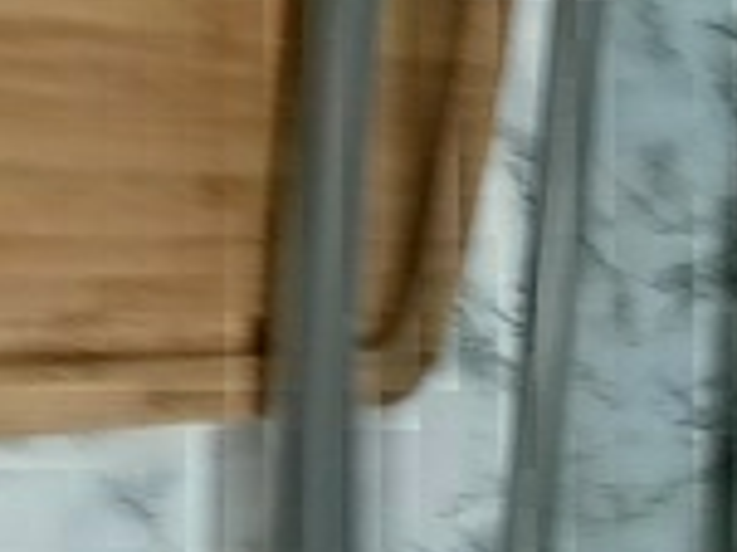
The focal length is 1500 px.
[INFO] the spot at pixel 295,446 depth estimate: 323 mm
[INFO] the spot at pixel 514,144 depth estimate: 397 mm
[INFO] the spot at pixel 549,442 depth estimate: 304 mm
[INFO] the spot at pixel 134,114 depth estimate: 303 mm
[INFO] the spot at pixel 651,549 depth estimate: 451 mm
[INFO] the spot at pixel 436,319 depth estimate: 360 mm
